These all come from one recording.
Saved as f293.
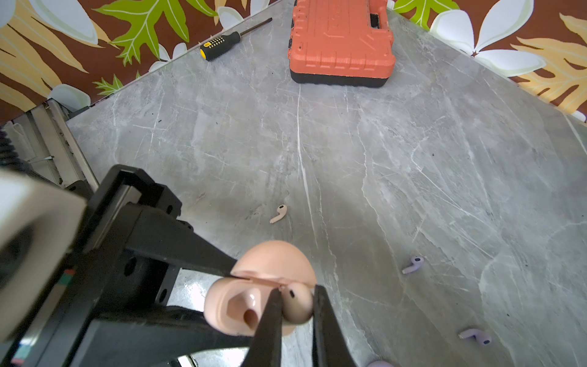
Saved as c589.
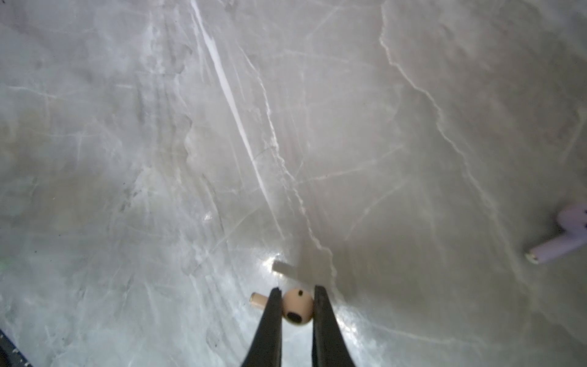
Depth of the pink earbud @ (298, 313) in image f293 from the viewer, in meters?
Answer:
Looks like 0.090m.
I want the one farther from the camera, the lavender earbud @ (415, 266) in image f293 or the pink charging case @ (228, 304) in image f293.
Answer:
That's the lavender earbud.
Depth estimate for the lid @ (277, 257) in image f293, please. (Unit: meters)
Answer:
Maybe 0.097m.
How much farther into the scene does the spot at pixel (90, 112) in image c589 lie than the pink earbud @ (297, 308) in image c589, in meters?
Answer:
Around 0.055m deeper.
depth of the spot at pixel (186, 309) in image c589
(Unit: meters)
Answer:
Maybe 0.133m.
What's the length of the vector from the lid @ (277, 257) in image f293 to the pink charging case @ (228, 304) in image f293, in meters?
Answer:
Around 0.028m.
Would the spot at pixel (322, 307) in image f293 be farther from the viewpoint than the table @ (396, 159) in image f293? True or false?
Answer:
False
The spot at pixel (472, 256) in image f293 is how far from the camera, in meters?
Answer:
It's roughly 0.291m from the lens.
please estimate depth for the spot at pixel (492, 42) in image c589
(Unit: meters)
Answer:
Estimated at 0.099m.
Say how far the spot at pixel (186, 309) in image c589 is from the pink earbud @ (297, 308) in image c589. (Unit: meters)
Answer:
About 0.088m apart.
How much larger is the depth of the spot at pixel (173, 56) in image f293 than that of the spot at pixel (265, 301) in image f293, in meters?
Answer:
The spot at pixel (173, 56) in image f293 is farther by 0.405m.
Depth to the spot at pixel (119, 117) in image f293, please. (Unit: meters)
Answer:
Close to 0.386m.
